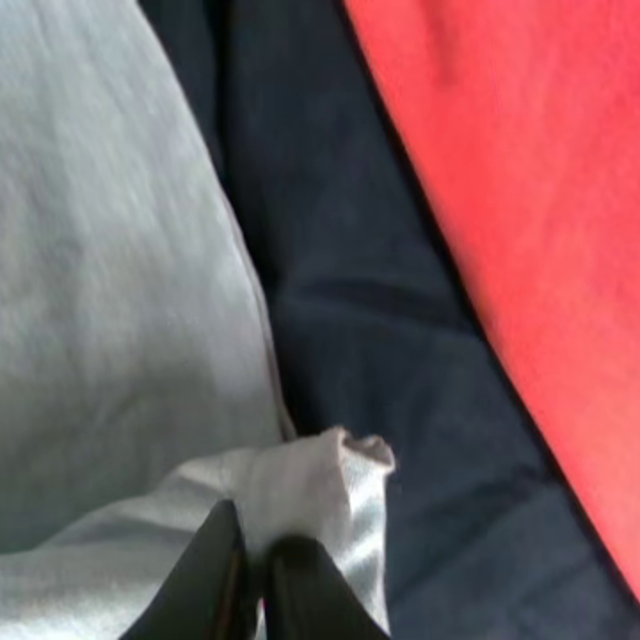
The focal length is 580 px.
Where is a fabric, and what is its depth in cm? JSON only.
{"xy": [498, 562], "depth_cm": 12.9}
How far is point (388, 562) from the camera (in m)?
0.124
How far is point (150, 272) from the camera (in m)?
0.147
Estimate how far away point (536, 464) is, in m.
0.128
